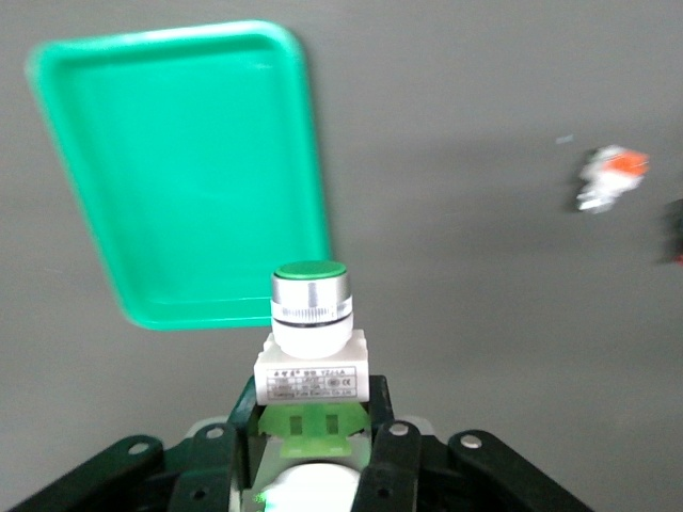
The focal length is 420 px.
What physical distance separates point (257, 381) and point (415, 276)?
389 mm

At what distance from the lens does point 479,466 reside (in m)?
0.10

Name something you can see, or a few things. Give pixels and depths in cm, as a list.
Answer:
- round green cap (311,309): 13.7 cm

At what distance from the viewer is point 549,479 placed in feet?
0.31

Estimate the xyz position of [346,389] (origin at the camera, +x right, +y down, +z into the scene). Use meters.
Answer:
(0.001, 0.043, 0.136)

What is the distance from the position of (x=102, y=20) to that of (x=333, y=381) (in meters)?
0.45

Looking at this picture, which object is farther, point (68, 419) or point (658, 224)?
point (68, 419)

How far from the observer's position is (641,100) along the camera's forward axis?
0.41 m

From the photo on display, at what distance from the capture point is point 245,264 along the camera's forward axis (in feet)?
1.68

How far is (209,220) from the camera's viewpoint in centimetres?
48.7

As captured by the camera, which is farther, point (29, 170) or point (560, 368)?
point (560, 368)

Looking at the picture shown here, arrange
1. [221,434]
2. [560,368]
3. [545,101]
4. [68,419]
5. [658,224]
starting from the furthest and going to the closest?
[68,419], [560,368], [658,224], [545,101], [221,434]

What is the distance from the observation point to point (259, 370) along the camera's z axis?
136mm

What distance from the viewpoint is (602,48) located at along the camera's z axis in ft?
1.27

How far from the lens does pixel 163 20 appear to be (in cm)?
39.8

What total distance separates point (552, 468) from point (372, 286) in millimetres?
435

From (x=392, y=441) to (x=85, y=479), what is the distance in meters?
0.07

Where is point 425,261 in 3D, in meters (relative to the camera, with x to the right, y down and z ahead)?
(0.097, 0.002, 0.498)
